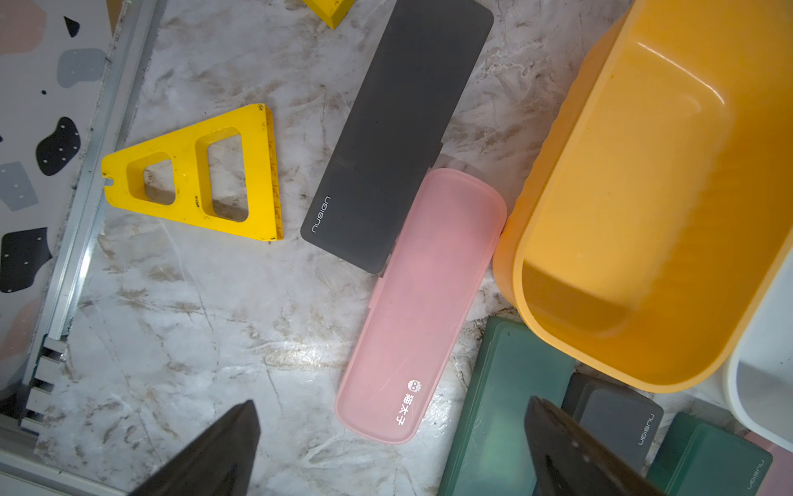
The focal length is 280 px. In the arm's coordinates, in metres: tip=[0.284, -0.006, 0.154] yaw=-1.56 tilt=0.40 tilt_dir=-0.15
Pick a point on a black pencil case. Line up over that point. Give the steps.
Black pencil case: pixel (394, 129)
Where the gripper would land: (381, 311)
Gap right in the picture ≈ 0.009 m
Gap up in the picture ≈ 0.130 m
Picture right, in the arm's axes = (cos(yaw), sin(yaw)) = (cos(-1.56), sin(-1.56)) = (0.011, -1.000)
Picture up, in the arm's axes = (-sin(yaw), cos(yaw)) = (1.000, 0.011)
Move = gap right × picture right + gap up × picture up = 0.009 × (0.011, -1.000) + 0.130 × (1.000, 0.011) = (0.130, -0.008) m
Target = tip + move = (0.284, -0.006) + (0.130, -0.008) = (0.414, -0.014) m
Length of the move = √(0.130² + (-0.008)²) = 0.130 m
Lined up before the move (within 0.02 m)? 0.130 ≥ 0.02, so no
